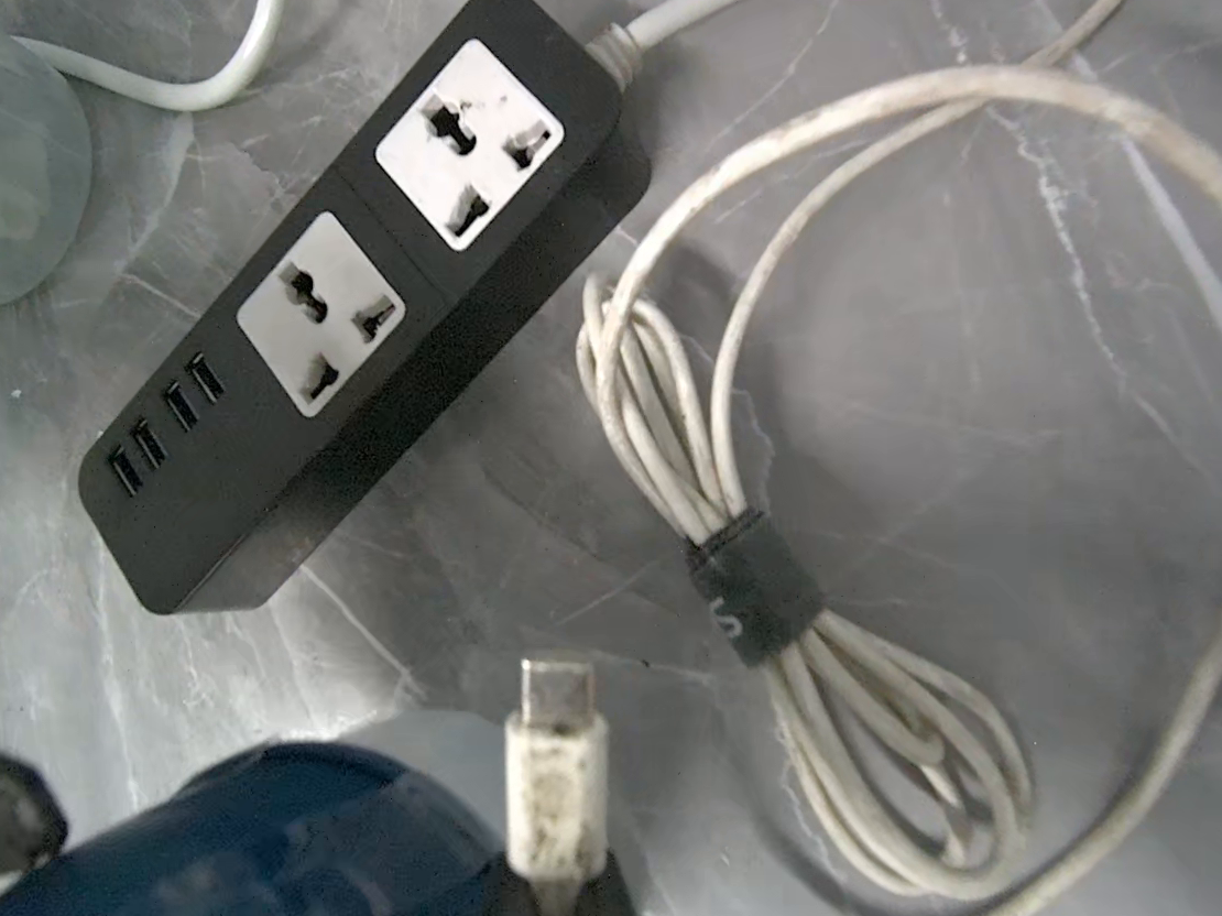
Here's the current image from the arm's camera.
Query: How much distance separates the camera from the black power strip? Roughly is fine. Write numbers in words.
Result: Sixteen centimetres
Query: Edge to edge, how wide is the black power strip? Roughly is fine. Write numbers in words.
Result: Six centimetres
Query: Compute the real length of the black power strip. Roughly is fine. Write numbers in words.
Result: Sixteen centimetres
